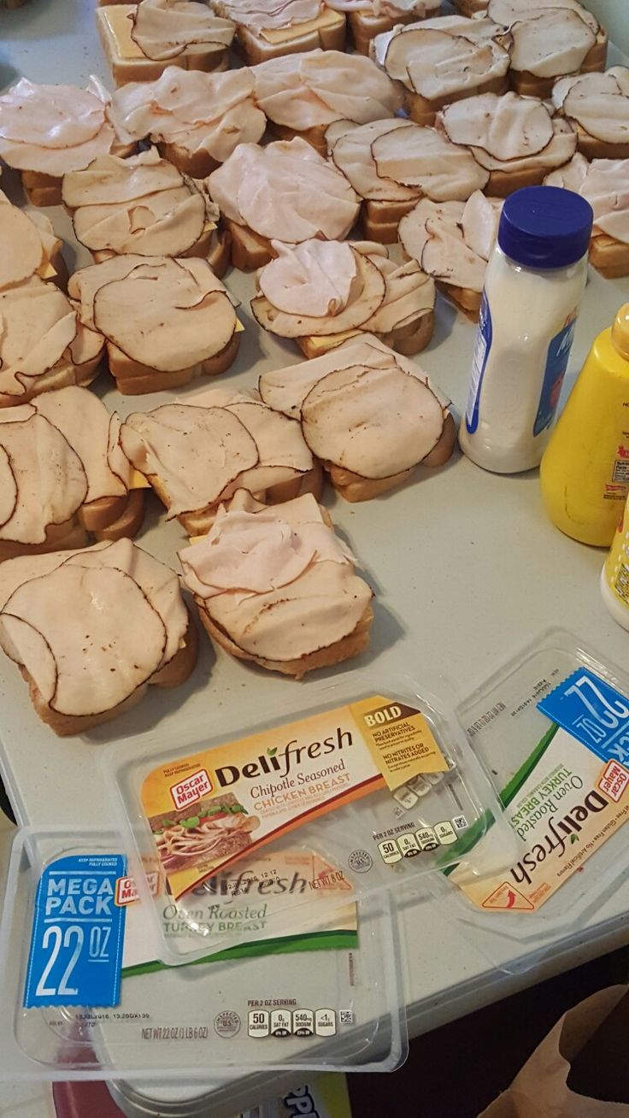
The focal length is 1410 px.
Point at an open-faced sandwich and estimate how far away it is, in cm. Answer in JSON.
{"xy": [219, 456], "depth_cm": 99.7}
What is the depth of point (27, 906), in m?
0.82
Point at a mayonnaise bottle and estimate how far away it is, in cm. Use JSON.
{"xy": [526, 327], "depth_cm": 93.8}
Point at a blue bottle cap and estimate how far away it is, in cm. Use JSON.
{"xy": [545, 227], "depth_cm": 89.4}
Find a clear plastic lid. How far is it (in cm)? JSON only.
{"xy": [297, 809], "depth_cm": 84.9}
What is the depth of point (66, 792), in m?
0.88
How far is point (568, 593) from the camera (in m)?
0.98
